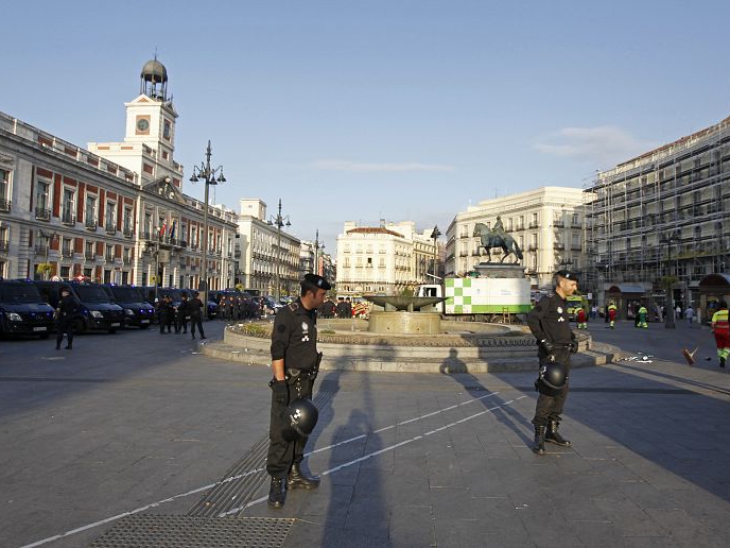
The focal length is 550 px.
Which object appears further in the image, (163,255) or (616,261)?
(616,261)

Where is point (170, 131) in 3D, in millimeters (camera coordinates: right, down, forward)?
(-24349, -17879, 70191)

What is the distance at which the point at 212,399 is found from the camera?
846cm

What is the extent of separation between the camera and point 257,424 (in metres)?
6.87

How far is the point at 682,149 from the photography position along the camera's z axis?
47.9m

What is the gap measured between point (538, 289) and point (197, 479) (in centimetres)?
6647

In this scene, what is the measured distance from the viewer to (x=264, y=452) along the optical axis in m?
5.62

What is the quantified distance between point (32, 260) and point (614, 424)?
44039 mm

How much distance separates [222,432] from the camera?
6.43 meters

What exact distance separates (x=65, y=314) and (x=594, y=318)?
45.4m

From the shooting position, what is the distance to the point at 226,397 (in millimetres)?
8636

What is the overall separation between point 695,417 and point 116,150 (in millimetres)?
64501

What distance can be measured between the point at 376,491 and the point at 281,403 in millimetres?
1079

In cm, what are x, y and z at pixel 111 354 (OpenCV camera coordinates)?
(-668, 212, 1486)

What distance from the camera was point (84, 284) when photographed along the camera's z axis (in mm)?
23520

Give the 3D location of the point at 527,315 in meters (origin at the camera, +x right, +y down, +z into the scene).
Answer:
(1.77, 0.46, 5.94)

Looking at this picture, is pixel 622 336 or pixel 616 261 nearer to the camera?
pixel 622 336

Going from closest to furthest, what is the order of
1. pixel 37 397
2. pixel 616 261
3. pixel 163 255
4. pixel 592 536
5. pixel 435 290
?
pixel 592 536, pixel 37 397, pixel 435 290, pixel 163 255, pixel 616 261

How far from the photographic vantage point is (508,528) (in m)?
3.75

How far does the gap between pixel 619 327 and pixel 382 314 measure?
2180 cm

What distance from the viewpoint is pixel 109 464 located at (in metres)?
5.18

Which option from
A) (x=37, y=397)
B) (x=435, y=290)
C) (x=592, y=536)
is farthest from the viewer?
(x=435, y=290)

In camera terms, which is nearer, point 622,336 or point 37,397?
point 37,397
